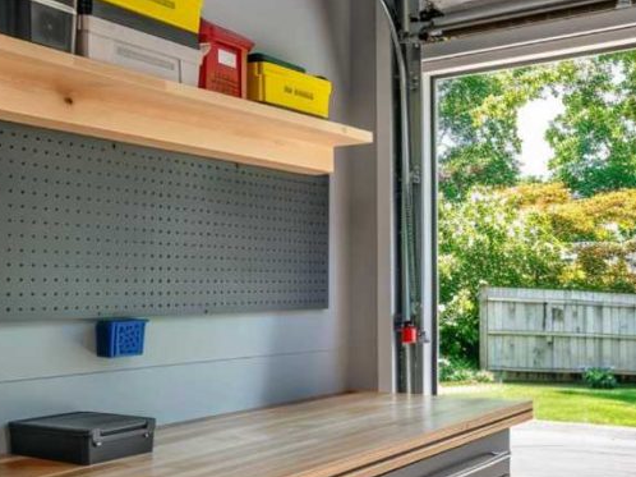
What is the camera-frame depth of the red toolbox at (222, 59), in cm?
227.3
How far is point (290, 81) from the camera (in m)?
2.45
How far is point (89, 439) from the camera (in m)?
1.87
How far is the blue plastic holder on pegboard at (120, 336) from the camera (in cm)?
221.3
